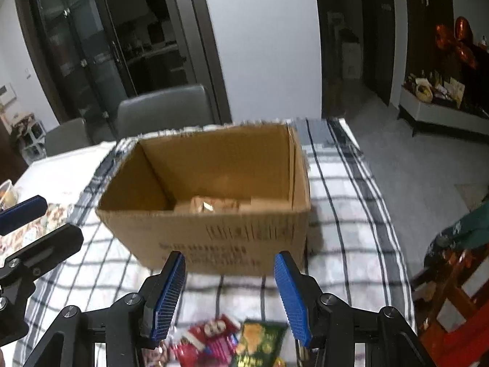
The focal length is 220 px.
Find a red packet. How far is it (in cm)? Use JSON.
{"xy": [204, 347], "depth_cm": 21.7}
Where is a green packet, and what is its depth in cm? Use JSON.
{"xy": [256, 349], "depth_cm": 21.1}
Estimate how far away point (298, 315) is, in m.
0.08
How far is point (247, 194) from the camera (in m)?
0.38
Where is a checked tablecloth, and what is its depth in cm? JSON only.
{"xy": [346, 200], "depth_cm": 35.8}
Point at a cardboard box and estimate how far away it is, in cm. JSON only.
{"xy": [227, 233], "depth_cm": 21.3}
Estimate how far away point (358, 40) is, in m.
2.23
